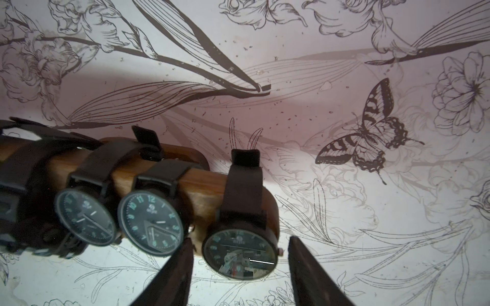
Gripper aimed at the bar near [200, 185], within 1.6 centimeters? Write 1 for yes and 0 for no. 0
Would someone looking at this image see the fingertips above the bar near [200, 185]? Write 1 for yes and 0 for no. 0.
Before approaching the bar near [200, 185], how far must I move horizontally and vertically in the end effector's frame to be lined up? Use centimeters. Move the gripper 2.2 centimeters left and 3.0 centimeters up.
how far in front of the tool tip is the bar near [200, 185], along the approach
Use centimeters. Approximately 1.3 centimeters.
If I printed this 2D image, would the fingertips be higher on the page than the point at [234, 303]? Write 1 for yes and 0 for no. 1.
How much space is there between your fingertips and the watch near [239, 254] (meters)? About 0.005 meters from the watch near [239, 254].
